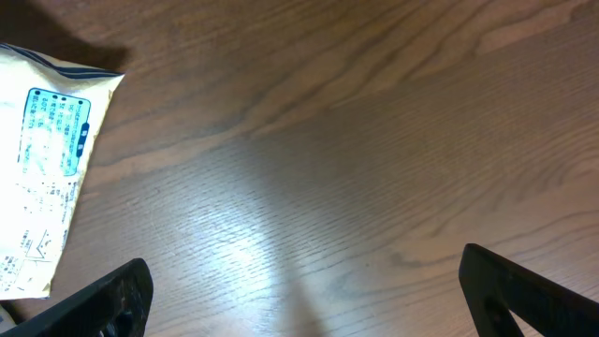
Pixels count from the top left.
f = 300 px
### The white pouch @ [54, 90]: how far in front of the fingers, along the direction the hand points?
12.5 centimeters

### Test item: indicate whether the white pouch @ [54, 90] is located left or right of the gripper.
Left

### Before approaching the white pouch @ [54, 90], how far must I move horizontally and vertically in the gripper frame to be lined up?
15.8 centimeters left; 3.6 centimeters up

